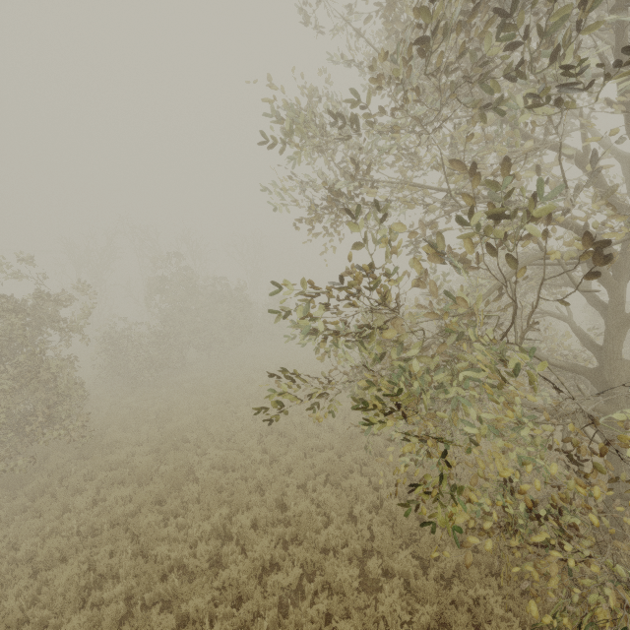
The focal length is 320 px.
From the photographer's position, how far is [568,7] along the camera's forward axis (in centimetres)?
272

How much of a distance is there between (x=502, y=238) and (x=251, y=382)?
16.2m

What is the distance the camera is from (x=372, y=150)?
255 inches

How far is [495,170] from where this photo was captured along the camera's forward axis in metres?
4.05

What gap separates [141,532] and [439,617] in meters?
7.07

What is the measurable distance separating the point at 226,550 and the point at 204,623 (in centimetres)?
138

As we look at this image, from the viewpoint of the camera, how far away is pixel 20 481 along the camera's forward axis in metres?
10.6

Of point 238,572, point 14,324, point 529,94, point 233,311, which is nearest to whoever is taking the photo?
point 529,94

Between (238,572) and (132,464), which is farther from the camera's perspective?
(132,464)

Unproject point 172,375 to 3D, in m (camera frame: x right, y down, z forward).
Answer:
(-9.13, 3.89, 20.22)

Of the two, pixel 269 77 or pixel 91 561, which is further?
pixel 91 561

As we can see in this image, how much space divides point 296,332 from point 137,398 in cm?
1579

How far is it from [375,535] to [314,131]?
27.9 feet

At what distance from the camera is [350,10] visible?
6211 millimetres

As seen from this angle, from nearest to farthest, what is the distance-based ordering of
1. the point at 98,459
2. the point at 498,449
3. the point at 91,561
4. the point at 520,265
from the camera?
the point at 520,265 < the point at 498,449 < the point at 91,561 < the point at 98,459

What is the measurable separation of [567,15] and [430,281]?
2672mm

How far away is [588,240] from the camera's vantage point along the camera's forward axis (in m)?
3.47

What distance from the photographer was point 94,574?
7.30 meters

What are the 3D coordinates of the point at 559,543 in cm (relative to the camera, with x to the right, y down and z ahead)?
(344, 322, 443)

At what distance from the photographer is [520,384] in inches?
134

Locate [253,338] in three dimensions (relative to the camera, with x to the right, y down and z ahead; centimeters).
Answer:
(-522, 196, 2672)

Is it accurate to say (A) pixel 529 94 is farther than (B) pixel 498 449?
No

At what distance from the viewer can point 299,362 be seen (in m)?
21.3
